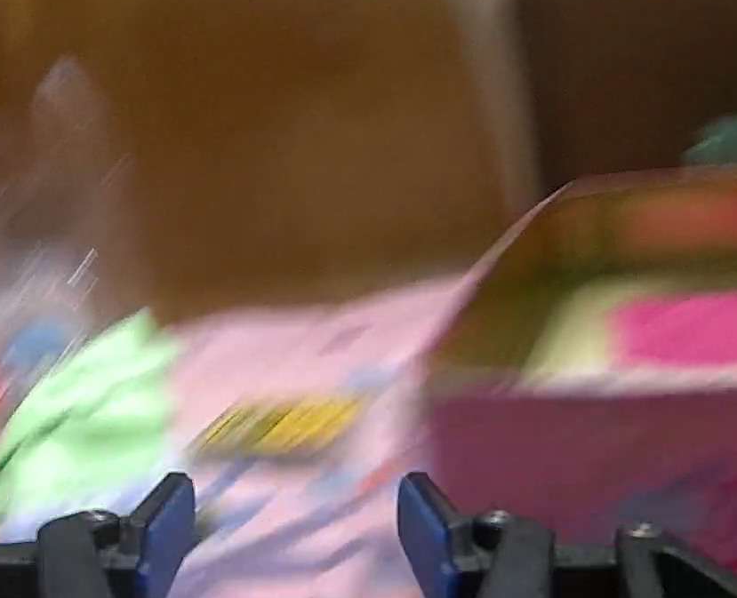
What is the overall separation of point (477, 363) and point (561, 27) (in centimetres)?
36.2

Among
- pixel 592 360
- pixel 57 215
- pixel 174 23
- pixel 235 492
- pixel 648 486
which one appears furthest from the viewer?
pixel 57 215

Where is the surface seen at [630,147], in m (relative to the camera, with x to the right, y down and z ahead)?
(0.221, -0.126, 0.516)

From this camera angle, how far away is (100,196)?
58.9 centimetres

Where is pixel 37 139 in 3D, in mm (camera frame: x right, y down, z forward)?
(-314, -159, 571)

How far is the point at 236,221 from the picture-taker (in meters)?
0.593

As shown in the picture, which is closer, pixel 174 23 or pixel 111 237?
pixel 174 23

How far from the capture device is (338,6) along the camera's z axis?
0.515 m

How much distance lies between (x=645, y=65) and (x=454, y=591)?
51.0cm

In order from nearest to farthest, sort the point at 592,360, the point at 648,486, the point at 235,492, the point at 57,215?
the point at 648,486
the point at 235,492
the point at 592,360
the point at 57,215

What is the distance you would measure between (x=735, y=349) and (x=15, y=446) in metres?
0.377

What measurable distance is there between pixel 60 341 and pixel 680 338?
401 millimetres

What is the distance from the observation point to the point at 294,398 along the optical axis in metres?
0.391

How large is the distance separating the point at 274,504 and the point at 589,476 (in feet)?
0.490

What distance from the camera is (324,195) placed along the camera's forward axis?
57.7 cm

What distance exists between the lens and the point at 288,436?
0.317 meters

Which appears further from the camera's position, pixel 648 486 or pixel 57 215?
pixel 57 215

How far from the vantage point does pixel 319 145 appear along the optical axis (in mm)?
561

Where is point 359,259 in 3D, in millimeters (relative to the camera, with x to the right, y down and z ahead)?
(-8, -36, 594)

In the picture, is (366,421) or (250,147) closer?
(366,421)

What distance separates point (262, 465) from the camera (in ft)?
1.032

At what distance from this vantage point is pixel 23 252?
0.577m

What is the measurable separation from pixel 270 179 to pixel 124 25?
199mm
